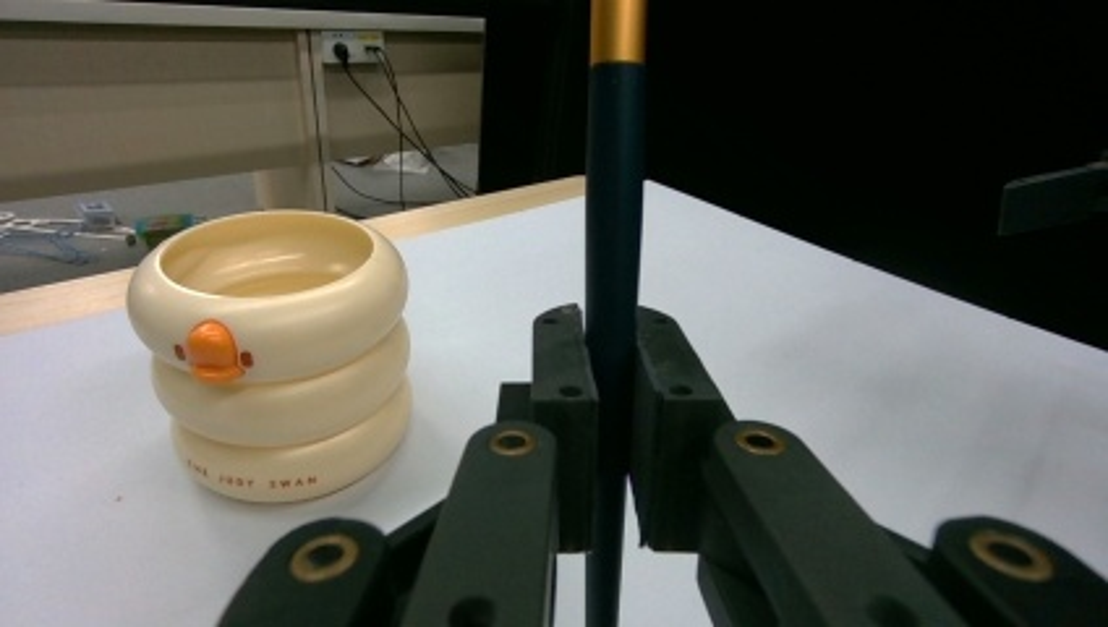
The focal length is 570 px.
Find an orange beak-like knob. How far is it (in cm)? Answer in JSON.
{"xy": [210, 346], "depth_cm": 18.5}
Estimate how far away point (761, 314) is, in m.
0.427
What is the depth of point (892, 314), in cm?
44.7
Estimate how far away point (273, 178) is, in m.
1.798
